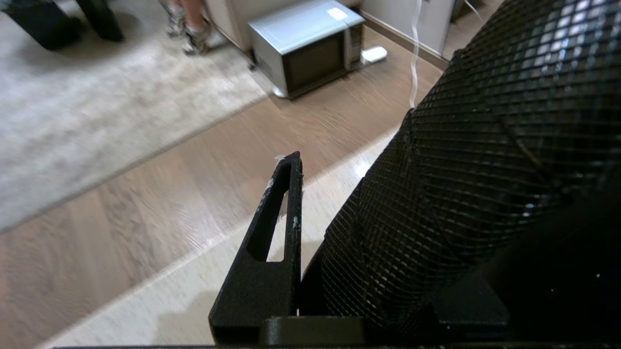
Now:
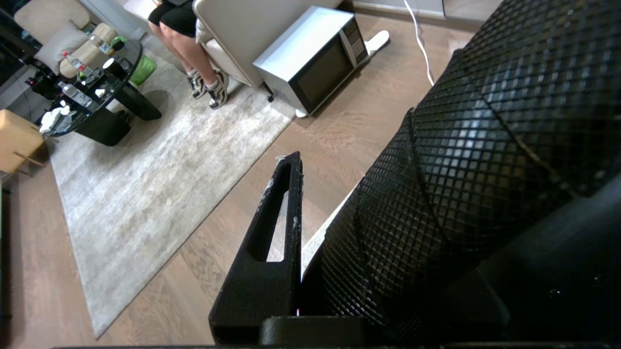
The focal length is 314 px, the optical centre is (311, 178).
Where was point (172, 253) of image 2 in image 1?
[89, 187]
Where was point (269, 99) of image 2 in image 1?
[251, 67]
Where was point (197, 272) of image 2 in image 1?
[111, 215]
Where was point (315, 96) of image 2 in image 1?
[300, 81]
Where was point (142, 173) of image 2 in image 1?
[80, 92]
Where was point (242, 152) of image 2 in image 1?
[205, 109]
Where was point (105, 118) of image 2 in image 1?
[54, 16]
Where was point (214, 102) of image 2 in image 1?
[192, 49]
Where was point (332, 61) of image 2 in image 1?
[328, 53]
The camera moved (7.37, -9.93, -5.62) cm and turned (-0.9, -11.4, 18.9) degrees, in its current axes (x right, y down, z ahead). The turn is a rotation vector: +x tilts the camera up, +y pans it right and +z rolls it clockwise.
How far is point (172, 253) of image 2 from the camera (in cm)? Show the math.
In image 1: (89, 187)
Lens distortion: small
Without the rotation = (89, 187) rotated by (0.9, 11.4, -18.9) degrees = (183, 236)
Shift in y = 236 − 253 = -17 px
Pixels from centre = 236 − 178 = 58 px
Depth = (focal length × move down − pixels from centre × move ahead) ÷ shift = (314 × (-9.93) − 58 × (-5.62)) ÷ (-17) = (-3118.02 − (-325.96)) ÷ (-17) = -2792.06 ÷ (-17) = 164.2 cm
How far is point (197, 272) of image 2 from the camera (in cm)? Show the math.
In image 1: (111, 215)
Lens distortion: small
Without the rotation = (111, 215) rotated by (0.9, 11.4, -18.9) degrees = (208, 254)
Shift in y = 254 − 272 = -18 px
Pixels from centre = 254 − 178 = 76 px
Depth = (focal length × move down − pixels from centre × move ahead) ÷ shift = (314 × (-9.93) − 76 × (-5.62)) ÷ (-18) = (-3118.02 − (-427.12)) ÷ (-18) = -2690.9 ÷ (-18) = 149.5 cm
